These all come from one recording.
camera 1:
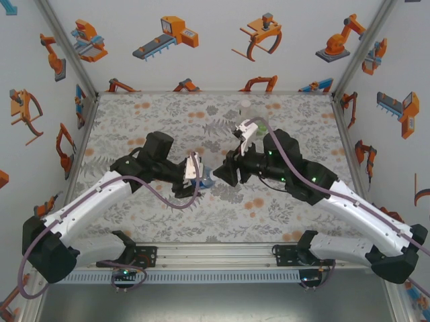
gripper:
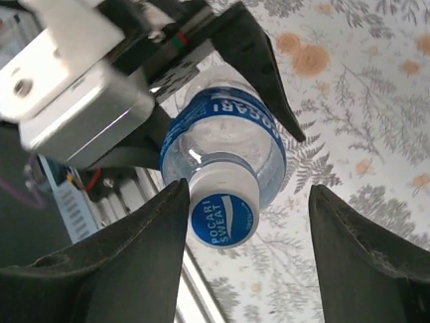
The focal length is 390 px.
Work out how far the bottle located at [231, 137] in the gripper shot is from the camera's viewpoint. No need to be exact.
18 cm.
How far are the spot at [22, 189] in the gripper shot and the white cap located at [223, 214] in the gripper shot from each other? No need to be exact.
52 cm.
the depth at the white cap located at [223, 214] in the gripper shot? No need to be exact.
15 cm.
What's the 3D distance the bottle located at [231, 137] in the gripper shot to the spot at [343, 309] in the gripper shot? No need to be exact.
10 cm.
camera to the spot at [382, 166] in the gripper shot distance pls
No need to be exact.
42 cm.
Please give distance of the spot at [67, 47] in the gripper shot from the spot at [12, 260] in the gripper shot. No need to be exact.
53 cm.
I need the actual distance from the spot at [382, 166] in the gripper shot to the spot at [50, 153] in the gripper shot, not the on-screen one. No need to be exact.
37 cm.
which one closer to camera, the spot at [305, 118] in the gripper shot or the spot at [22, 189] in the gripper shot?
The spot at [305, 118] in the gripper shot.
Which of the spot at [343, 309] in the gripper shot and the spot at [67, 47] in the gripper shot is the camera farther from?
The spot at [67, 47] in the gripper shot.
